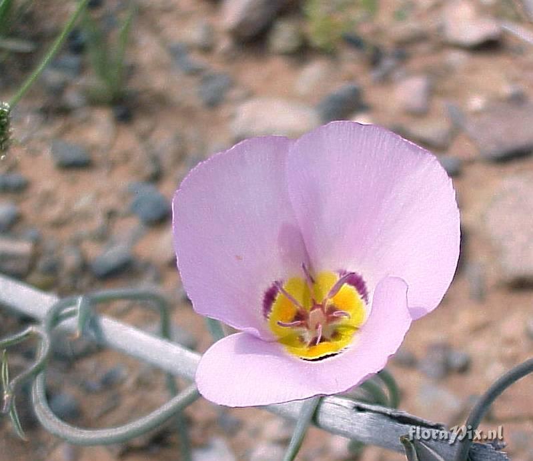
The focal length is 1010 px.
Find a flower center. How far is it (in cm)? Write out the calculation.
Location: (317, 312)
Endpoints: (269, 325), (366, 297)
Size in pixels = √((366 - 269)² + (325 - 297)²) = 101 px
Actual size ≈ 1.8 cm
Distance from the camera = focal length × actual size / size in pixels = 1010 × 1.8 / 101 = 18.0 cm
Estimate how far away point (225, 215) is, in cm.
15.7
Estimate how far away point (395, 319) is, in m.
0.15
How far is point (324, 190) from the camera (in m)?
0.16
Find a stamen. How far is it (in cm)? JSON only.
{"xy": [309, 281], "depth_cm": 17.6}
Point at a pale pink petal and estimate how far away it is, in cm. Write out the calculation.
Location: (300, 377)
Endpoints: (200, 391), (410, 323)
Size in pixels = √((410 - 200)² + (391 - 323)²) = 221 px
Actual size ≈ 3.2 cm
Distance from the camera = focal length × actual size / size in pixels = 1010 × 3.2 / 221 = 14.6 cm
